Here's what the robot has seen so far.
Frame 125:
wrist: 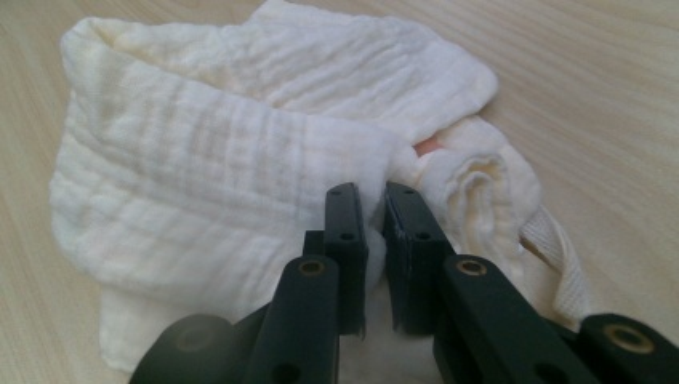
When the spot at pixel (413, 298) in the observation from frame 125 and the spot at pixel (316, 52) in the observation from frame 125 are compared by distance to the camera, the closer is the spot at pixel (413, 298) in the observation from frame 125.
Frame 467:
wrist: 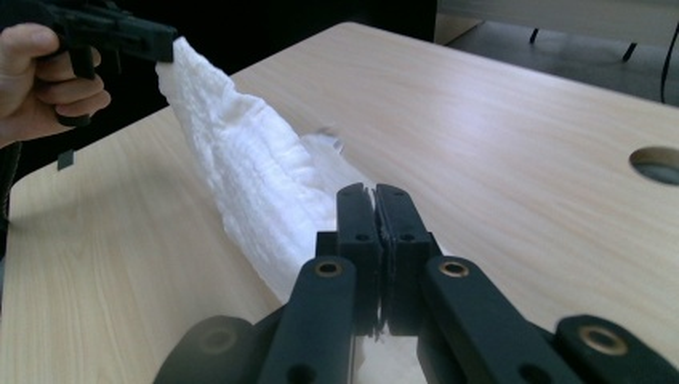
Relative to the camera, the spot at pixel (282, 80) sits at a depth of 54.4cm.
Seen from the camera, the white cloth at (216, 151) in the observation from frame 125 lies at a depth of 11.5cm.
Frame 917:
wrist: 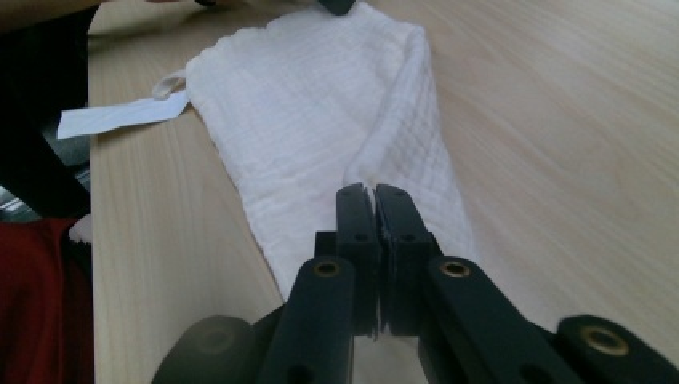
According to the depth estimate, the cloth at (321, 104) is 21.6cm from the camera.
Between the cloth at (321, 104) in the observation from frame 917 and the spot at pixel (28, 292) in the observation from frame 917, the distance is 25.3cm.
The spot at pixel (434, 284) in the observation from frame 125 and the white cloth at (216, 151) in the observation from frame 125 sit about 8.1cm from each other.
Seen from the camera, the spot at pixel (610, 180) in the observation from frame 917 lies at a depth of 15.5cm.
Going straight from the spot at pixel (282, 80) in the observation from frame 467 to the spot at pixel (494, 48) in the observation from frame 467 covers 172.2cm.
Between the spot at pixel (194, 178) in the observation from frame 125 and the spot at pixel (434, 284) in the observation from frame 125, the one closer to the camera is the spot at pixel (434, 284) in the observation from frame 125.
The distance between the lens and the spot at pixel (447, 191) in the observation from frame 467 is 31.4cm.
